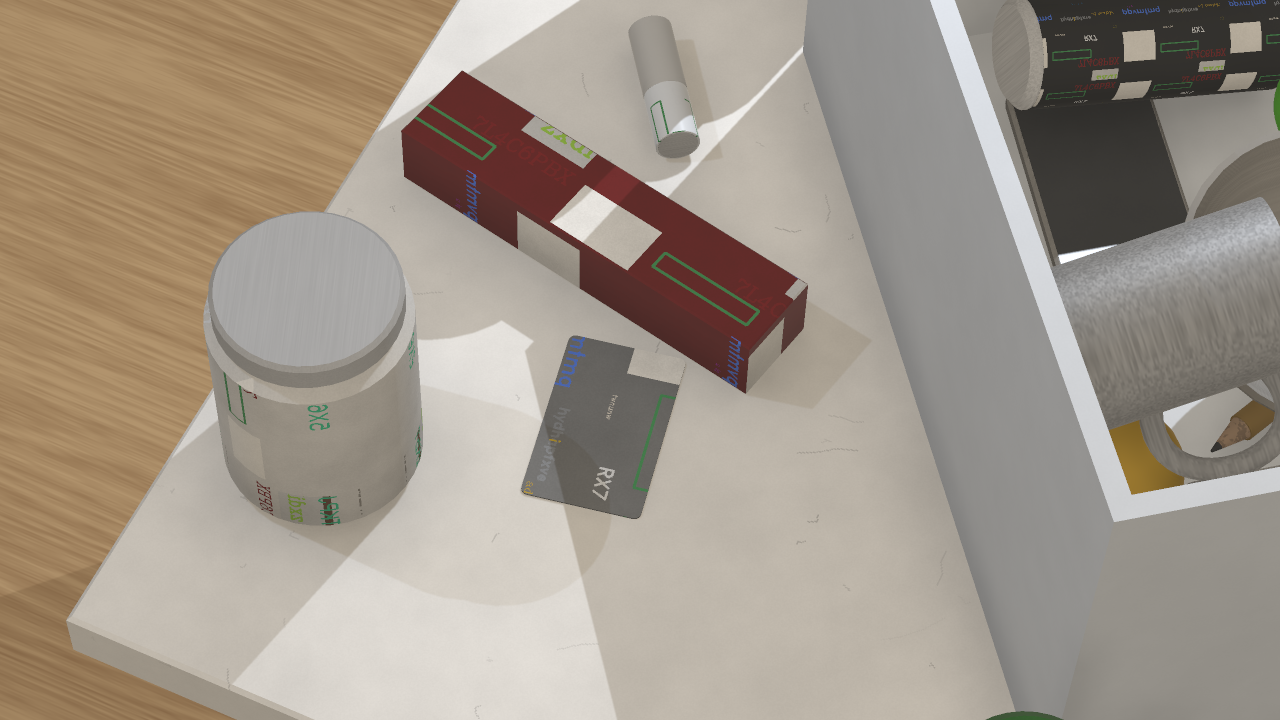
Let me know the depth of the jar at (x=315, y=368). Measure in m.
Answer: ~1.36 m
How far does the card at (x=603, y=427) lie from the point of view of this shot, in m?
Answer: ~1.49 m
Quick one: depth of the box at (x=604, y=231), in m?
Answer: ~1.51 m
The mug at (x=1182, y=326) is how far from the camera, in m?
Answer: ~1.36 m
In this image, which is closer: the spot at (x=1209, y=100) or the spot at (x=188, y=397)?
Answer: the spot at (x=1209, y=100)
If I'm looking through this camera, how far away is the spot at (x=1011, y=655), in m?
Answer: ~1.41 m
Can you tell how far the spot at (x=1039, y=210) is from the camera, in m?
Answer: ~1.55 m
Distance of the spot at (x=1099, y=700) from the lens, in m?
Answer: ~1.34 m
